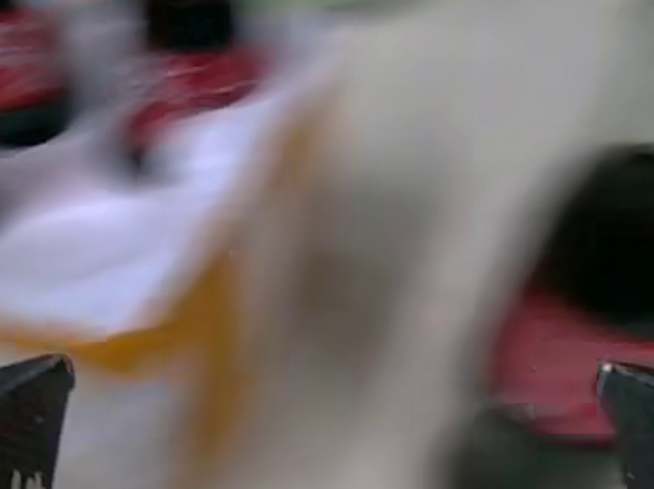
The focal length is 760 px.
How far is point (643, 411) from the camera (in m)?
0.091
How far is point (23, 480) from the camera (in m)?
0.081
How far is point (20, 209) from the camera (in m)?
0.232
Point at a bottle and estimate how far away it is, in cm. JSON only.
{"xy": [201, 65], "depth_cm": 24.3}
